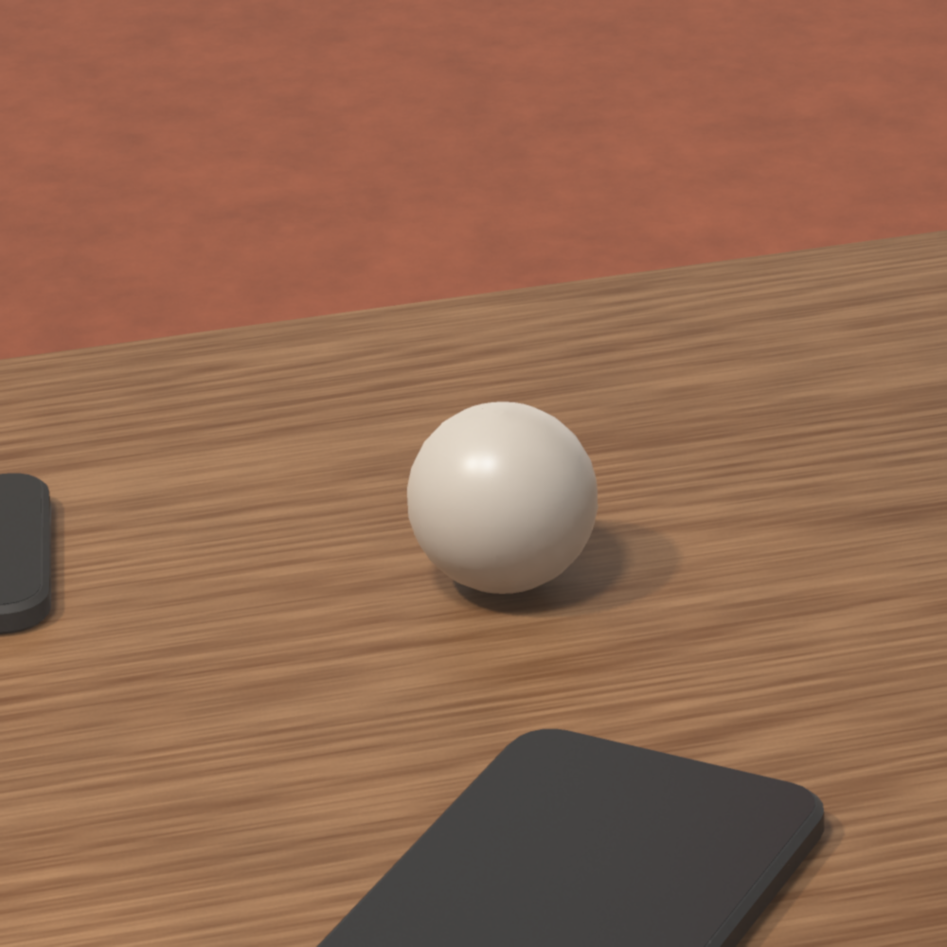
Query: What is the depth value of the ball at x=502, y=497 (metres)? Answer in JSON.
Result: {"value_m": 0.93}
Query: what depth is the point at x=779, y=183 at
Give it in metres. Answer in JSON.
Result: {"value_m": 3.51}
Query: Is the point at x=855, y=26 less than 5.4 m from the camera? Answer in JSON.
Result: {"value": true}
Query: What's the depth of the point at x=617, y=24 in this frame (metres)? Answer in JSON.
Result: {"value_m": 3.88}
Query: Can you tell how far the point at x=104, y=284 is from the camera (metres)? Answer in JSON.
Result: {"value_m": 3.37}
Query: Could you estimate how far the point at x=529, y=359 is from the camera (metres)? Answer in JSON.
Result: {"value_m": 1.07}
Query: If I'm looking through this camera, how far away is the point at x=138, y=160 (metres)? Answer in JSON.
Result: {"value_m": 3.62}
